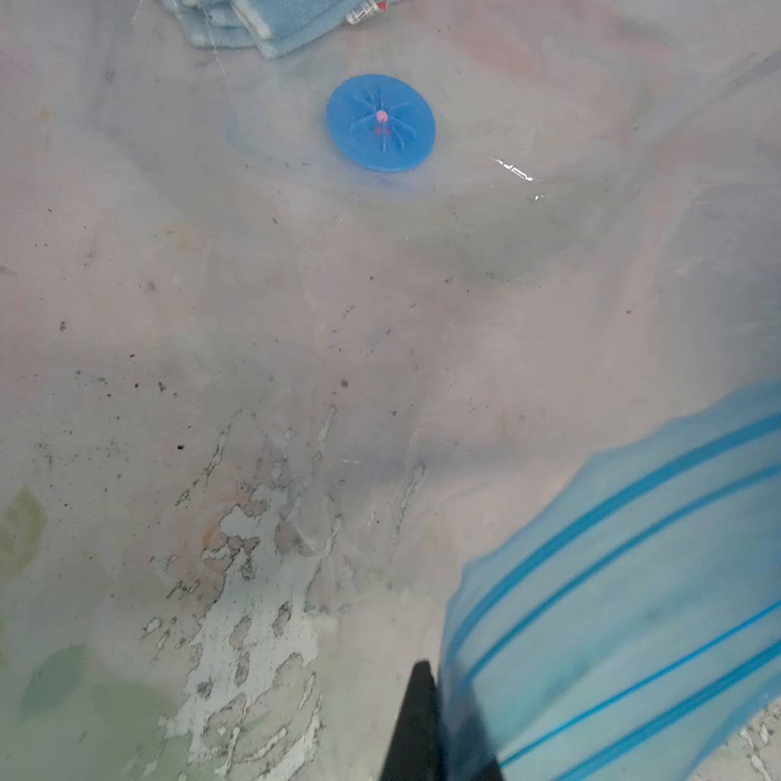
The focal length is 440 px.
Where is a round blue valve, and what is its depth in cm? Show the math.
Position in the image: (381, 120)
Opposite edges: (327, 123), (435, 123)
Apparent size = 435 - 327 = 108 px
True size: about 5.4 cm
Depth = focal length * true size / apparent size = 440 * 5.4 / 108 = 22.0 cm
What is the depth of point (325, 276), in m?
0.201
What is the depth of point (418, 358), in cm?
20.1
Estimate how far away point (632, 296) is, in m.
0.225
